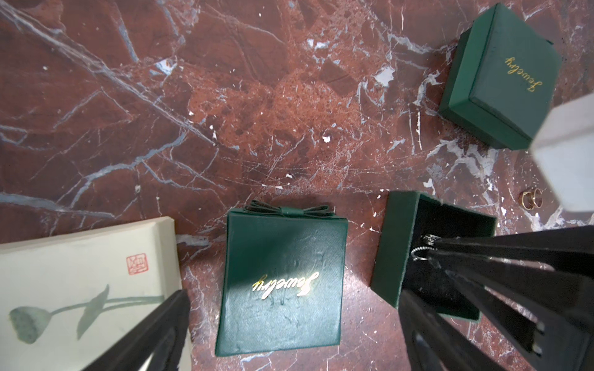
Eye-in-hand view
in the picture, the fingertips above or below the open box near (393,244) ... below
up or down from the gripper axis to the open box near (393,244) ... down
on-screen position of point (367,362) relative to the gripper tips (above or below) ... below
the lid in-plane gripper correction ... right by 6.6 in, then up by 3.4 in
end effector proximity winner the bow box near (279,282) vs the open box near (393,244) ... the bow box
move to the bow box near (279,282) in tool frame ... left by 0.4 in, then down by 1.1 in, then forward by 1.3 in
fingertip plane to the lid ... 4.9 in
